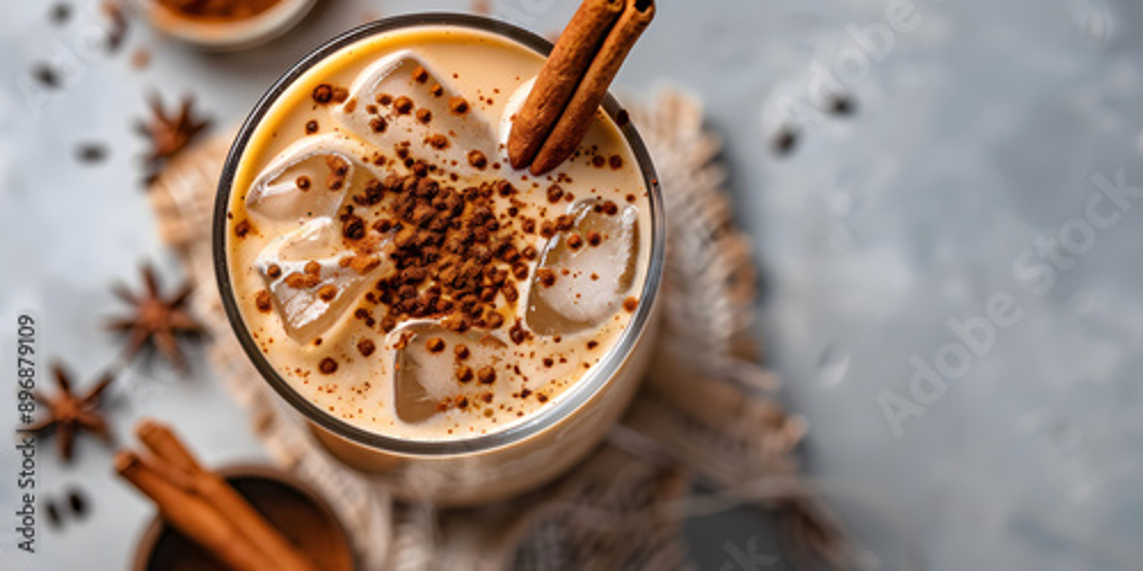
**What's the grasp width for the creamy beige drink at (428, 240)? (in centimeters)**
7.6 cm

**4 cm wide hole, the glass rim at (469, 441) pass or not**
nope

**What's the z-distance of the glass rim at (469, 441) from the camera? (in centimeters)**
29.8 cm

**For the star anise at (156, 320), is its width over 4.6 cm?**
nope

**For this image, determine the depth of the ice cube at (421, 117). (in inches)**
12.0 in

